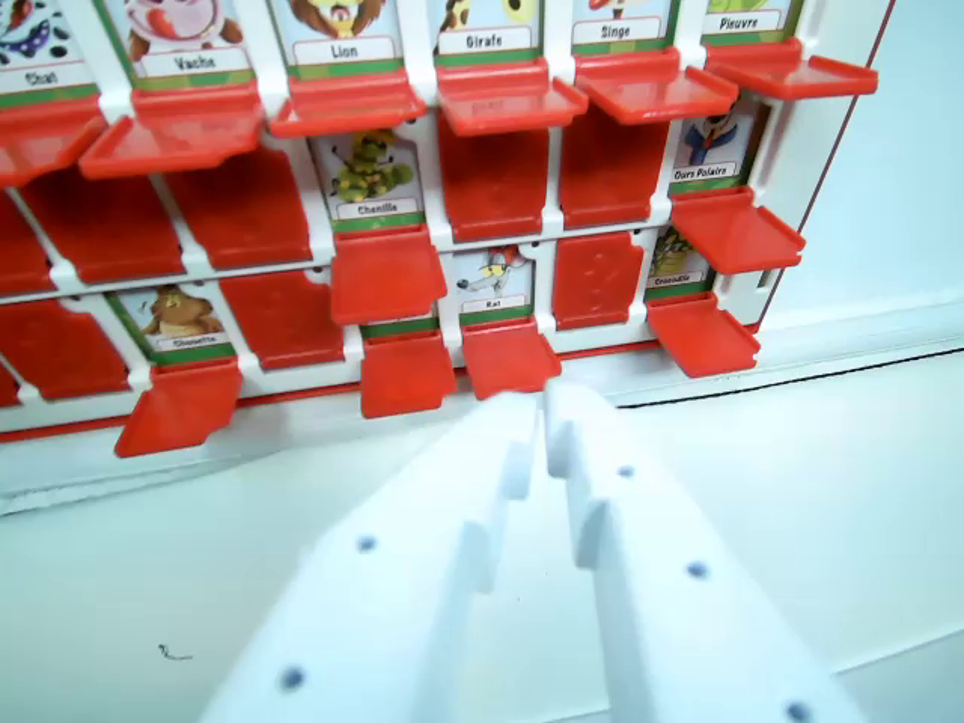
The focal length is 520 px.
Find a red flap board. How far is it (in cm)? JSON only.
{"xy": [497, 184], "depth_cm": 13.8}
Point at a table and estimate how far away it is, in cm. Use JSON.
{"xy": [844, 497], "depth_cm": 21.9}
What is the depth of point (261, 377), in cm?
16.8
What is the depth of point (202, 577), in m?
0.19
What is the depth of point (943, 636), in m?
0.22
